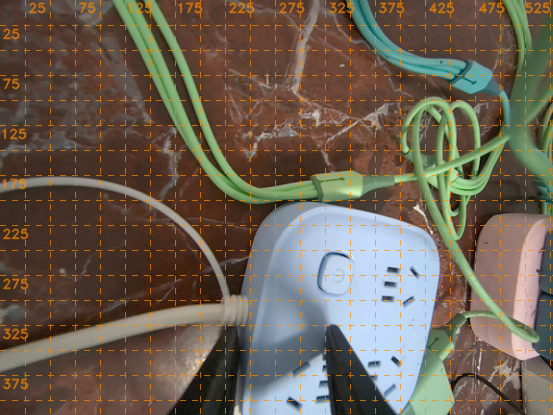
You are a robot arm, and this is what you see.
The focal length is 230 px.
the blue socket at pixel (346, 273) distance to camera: 0.096 metres
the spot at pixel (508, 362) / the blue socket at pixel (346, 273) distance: 0.249 metres
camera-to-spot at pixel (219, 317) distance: 0.093 metres
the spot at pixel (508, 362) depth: 0.213 metres
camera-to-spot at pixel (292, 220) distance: 0.087 metres
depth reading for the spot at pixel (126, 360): 0.099 metres
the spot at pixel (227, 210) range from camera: 0.108 metres
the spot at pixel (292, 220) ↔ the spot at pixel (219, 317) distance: 0.047 metres
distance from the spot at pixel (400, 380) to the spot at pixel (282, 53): 0.162 metres
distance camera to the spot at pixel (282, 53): 0.111 metres
